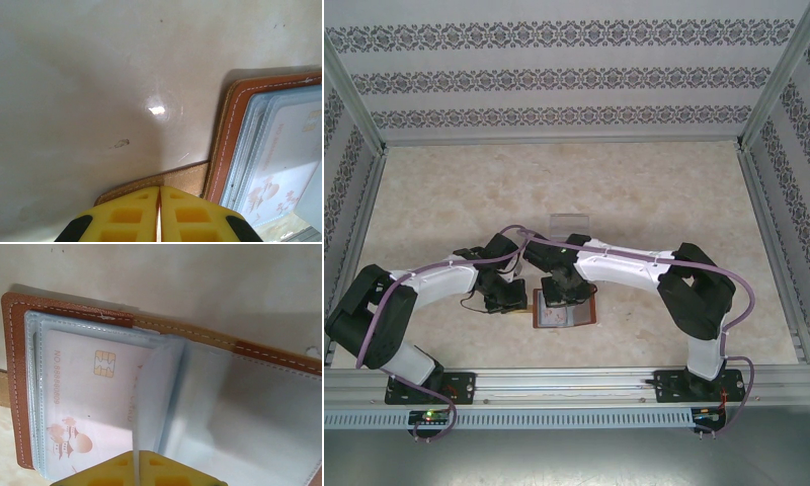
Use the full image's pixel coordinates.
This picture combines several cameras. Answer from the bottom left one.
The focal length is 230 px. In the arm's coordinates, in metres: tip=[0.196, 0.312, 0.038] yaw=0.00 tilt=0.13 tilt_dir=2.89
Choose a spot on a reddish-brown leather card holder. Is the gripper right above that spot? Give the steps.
Reddish-brown leather card holder: pixel (12, 351)
Spot straight below the gripper: (143, 441)
Gap right in the image ≈ -0.064 m
Gap up in the image ≈ 0.038 m
Image right, in the arm's axes = (cos(yaw), sin(yaw)) = (cos(0.00), sin(0.00)) = (1.000, 0.000)
Image up, in the arm's axes = (-sin(yaw), cos(yaw)) = (0.000, 1.000)
Move = gap right × image right + gap up × image up = -0.064 × (1.000, 0.000) + 0.038 × (0.000, 1.000) = (-0.064, 0.038) m
Goal = tip + move = (0.196, 0.312) + (-0.064, 0.038) = (0.132, 0.350) m
Distance to move = √((-0.064)² + 0.038²) = 0.074 m
Lined up (within 0.02 m)? 0.074 ≥ 0.02, so no
